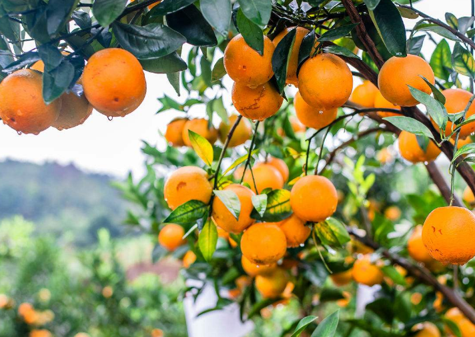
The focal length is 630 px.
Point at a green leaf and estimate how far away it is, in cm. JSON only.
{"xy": [148, 39], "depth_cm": 65.9}
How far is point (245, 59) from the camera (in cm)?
67.8
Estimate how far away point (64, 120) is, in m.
0.703
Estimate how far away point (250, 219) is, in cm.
82.1
